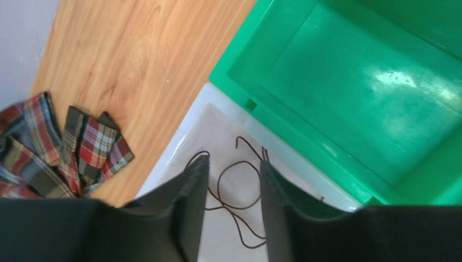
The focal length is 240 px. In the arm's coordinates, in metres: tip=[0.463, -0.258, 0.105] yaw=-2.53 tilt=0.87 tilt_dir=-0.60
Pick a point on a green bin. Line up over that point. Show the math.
Green bin: pixel (339, 68)
Where the gripper would land: (268, 147)
Gap right in the image ≈ 0.059 m
Gap up in the image ≈ 0.070 m
Image right, in the arm's axes = (cos(yaw), sin(yaw)) = (cos(-2.53), sin(-2.53)) = (-0.819, -0.574)
Image up, in the arm's axes = (-sin(yaw), cos(yaw)) = (0.574, -0.819)
Move = gap right × image right + gap up × image up = 0.059 × (-0.819, -0.574) + 0.070 × (0.574, -0.819) = (-0.008, -0.091) m
New position = tip + move = (0.463, -0.258) + (-0.008, -0.091) = (0.455, -0.349) m
Distance to move = √((-0.008)² + (-0.091)²) = 0.091 m
Lined up already (within 0.02 m)? 0.091 ≥ 0.02, so no
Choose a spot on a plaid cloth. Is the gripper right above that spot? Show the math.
Plaid cloth: pixel (53, 166)
Where the gripper would land: (268, 147)
Gap right in the image ≈ -0.311 m
Gap up in the image ≈ -0.048 m
Image right, in the arm's axes = (cos(yaw), sin(yaw)) = (cos(-2.53), sin(-2.53)) = (-0.819, -0.574)
Image up, in the arm's axes = (-sin(yaw), cos(yaw)) = (0.574, -0.819)
Move = gap right × image right + gap up × image up = -0.311 × (-0.819, -0.574) + (-0.048) × (0.574, -0.819) = (0.227, 0.218) m
New position = tip + move = (0.463, -0.258) + (0.227, 0.218) = (0.690, -0.040) m
Distance to move = √(0.227² + 0.218²) = 0.315 m
Lined up (within 0.02 m)? 0.315 ≥ 0.02, so no
